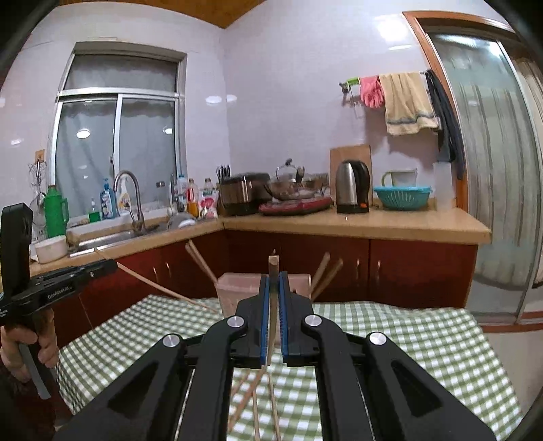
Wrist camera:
[request] Determine whether the spot at column 128, row 79 is located at a distance greater than 0.5 m from the camera. Yes or no?
[reply] yes
[request] Length of the straight line joining the spot at column 118, row 95 and the spot at column 179, row 200, in metres?
[reply] 1.013 m
[request] Can you tell me whether the spot at column 179, row 200 or the spot at column 277, row 357 is closer to the camera?
[reply] the spot at column 277, row 357
[request] Depth-wise, which is further back, the spot at column 118, row 95 or the spot at column 247, row 383?
[reply] the spot at column 118, row 95
[request] please estimate depth for the spot at column 247, row 177
Give it in metres.
[reply] 1.122 m
[request] What's the distance to the spot at column 219, row 153 from the camera position, in metres?
[reply] 1.675 m
